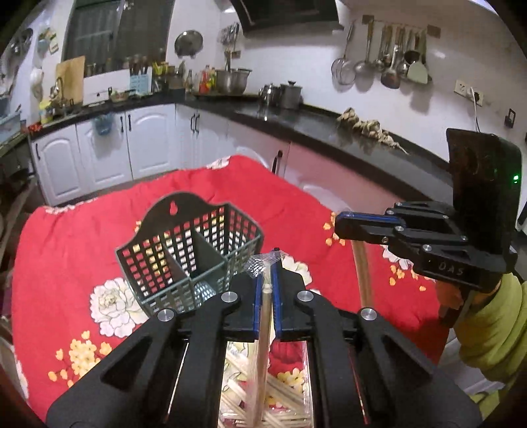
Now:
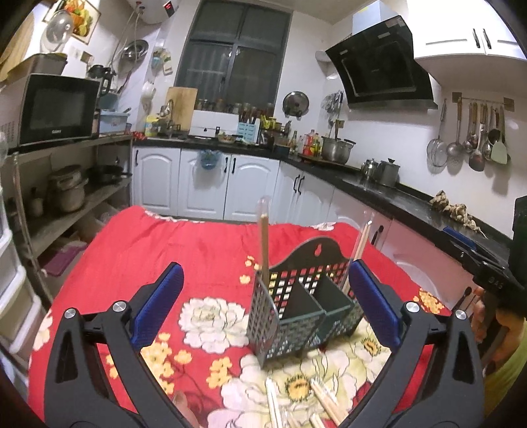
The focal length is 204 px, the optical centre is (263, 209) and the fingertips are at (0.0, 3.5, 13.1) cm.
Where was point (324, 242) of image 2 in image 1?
[178, 198]
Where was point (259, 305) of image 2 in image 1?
[130, 283]
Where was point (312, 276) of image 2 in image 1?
[181, 235]
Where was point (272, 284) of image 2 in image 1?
[140, 256]
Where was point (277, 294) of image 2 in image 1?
[152, 263]
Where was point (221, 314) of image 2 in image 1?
[121, 294]
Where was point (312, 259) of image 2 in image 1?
[171, 219]
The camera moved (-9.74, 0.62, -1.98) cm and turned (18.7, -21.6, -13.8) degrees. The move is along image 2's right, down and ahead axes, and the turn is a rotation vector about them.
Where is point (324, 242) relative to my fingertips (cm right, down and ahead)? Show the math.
Same point in image 1: (178, 198)
Lens distortion: too large to triangulate
Depth by eye ~ 26.0 cm
Right of the camera ~ 8.2 cm
Down from the camera ~ 4.4 cm
From the fingertips = (right, down, depth) - fingertips = (8.2, 4.4, 26.0) - (0.0, 3.5, 13.1) = (8.2, 0.9, 12.9) cm
Is that point where the fingertips would close? no
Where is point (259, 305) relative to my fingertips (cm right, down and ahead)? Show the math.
Same point in image 1: (130, 283)
Lens distortion: too large to triangulate
Depth by eye ~ 22.1 cm
Right of the camera ~ -0.5 cm
Down from the camera ~ 11.3 cm
From the fingertips = (right, down, depth) - fingertips = (-0.5, 11.3, 22.1) - (0.0, 3.5, 13.1) = (-0.5, 7.8, 9.0) cm
Is that point where the fingertips would close? no
